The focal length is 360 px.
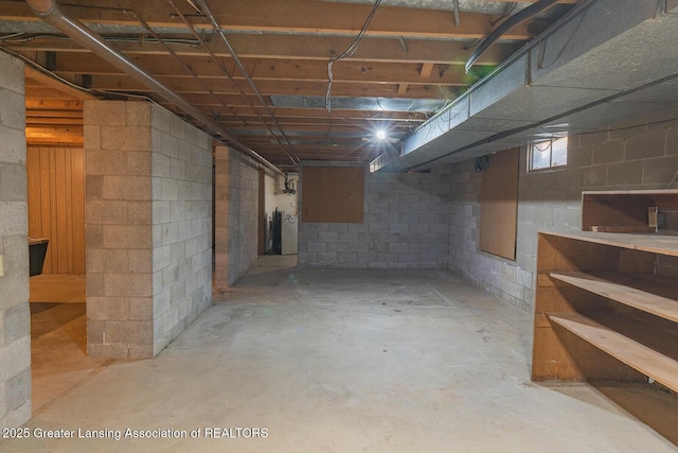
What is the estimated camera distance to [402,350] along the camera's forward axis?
3143 mm

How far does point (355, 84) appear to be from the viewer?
2973mm

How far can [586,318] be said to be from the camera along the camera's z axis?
2.46 m

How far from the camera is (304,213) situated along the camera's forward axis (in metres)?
7.09

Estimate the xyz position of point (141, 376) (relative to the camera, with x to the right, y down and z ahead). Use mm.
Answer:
(-1433, 1083, 2635)

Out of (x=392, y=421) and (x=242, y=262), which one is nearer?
(x=392, y=421)

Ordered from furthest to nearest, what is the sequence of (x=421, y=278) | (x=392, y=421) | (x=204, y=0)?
(x=421, y=278)
(x=392, y=421)
(x=204, y=0)

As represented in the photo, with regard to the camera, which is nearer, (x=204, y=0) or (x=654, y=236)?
(x=204, y=0)

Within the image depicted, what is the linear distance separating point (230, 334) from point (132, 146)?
6.08ft

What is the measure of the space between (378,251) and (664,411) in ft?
16.6

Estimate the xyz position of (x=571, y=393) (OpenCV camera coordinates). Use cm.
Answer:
(158, 113, 247)

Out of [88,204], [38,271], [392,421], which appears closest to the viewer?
[392,421]

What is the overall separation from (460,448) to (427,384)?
0.66 metres

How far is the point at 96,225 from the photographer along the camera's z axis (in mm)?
2889

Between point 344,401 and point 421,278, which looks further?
point 421,278

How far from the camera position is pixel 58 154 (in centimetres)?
580

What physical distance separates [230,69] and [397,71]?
1.20 meters

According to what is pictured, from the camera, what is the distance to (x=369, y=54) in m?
2.26

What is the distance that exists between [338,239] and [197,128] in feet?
12.6

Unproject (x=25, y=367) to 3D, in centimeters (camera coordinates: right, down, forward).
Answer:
(-178, 80, 207)

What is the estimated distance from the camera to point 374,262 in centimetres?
713

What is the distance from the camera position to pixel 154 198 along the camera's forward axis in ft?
9.54

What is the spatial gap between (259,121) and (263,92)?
3.27 ft
